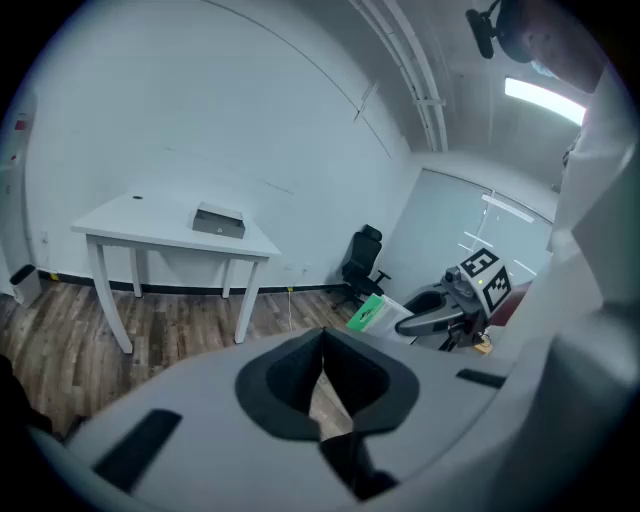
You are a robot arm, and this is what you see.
point [204, 191] distance from lens (meters): 0.82
straight-line distance point [298, 246] to point [453, 229] (meters): 1.89
camera-to-point [204, 261] distance (meters): 1.03
point [298, 246] observed depth (meters): 1.53
depth of point [453, 229] (meters): 1.51
point [445, 262] range from camera (meters): 1.55
